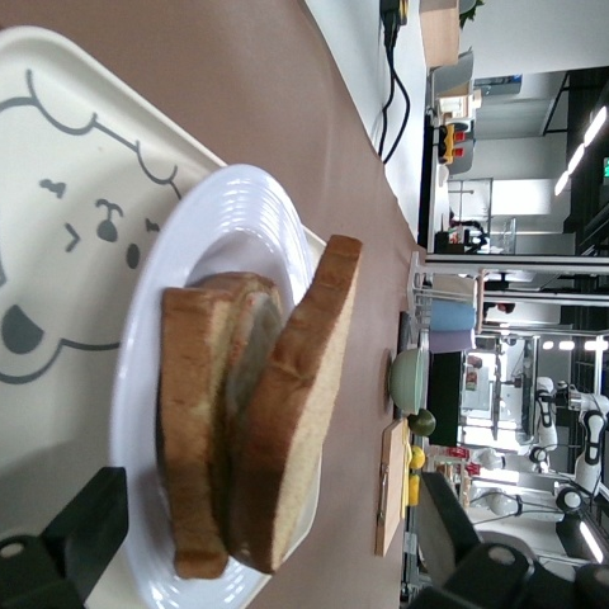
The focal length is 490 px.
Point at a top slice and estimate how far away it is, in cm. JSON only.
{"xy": [298, 406], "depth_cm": 16.9}
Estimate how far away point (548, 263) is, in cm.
130.3
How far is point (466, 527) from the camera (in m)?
0.12
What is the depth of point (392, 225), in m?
0.92
